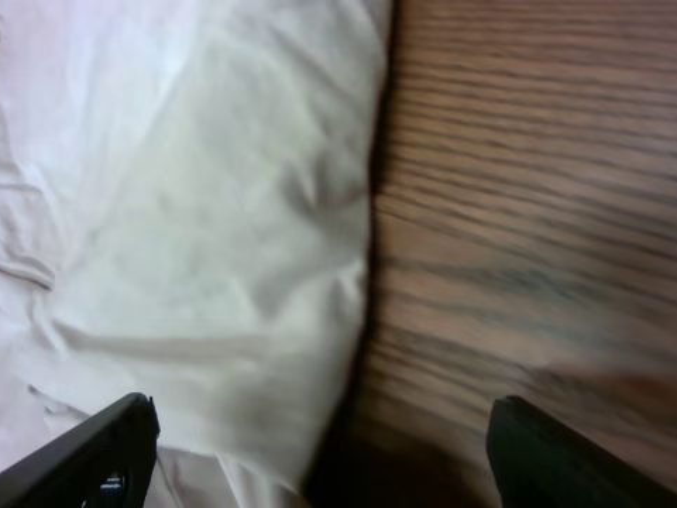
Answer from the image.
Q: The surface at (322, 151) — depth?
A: 14.9 cm
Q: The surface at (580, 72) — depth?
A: 12.5 cm
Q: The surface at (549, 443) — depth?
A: 7.3 cm
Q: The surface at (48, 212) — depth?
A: 25.9 cm
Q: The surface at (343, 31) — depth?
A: 14.8 cm
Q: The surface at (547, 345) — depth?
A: 12.4 cm
